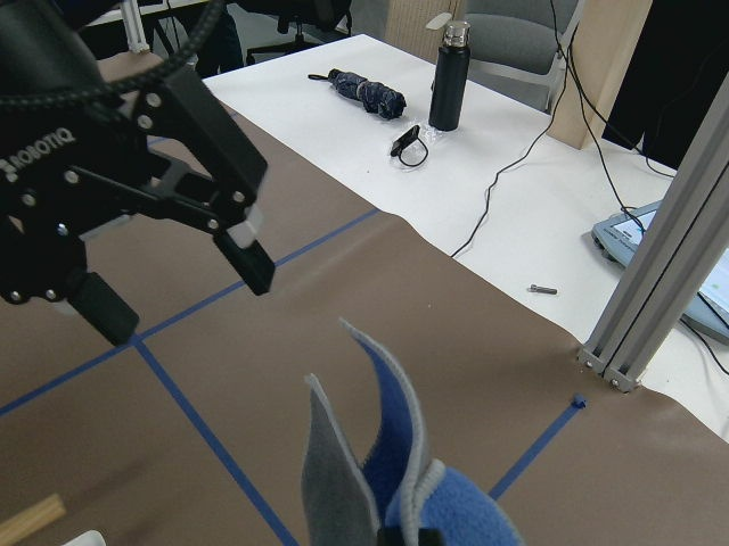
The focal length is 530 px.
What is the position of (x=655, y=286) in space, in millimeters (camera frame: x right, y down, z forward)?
(279, 14, 507)

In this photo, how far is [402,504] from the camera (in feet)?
0.517

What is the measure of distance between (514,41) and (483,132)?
1233mm

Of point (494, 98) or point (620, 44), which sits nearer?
point (620, 44)

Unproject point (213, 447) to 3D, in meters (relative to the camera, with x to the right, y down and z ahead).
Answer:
(-0.153, 0.178, 0.530)

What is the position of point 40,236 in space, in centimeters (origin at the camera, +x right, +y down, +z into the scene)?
(-16.5, -1.8, 26.7)

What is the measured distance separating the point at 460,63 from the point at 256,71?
23.24 inches

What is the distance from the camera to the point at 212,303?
67.2cm

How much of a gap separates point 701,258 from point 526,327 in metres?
0.235

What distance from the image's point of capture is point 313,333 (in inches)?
25.30

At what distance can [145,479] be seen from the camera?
1.652 ft

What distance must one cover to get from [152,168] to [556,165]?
3.395 feet

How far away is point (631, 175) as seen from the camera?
3.704ft

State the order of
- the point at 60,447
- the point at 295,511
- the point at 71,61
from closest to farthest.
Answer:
the point at 71,61 → the point at 295,511 → the point at 60,447

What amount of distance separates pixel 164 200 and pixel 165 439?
35.2 cm

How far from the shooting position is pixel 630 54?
108.9cm

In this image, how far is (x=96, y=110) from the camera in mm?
239

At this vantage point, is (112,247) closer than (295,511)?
No

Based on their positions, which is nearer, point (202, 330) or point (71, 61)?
point (71, 61)

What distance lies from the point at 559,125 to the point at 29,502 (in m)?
1.171

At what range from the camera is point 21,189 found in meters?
0.252

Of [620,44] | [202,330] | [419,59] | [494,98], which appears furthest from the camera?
[419,59]

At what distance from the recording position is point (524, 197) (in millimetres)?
1053
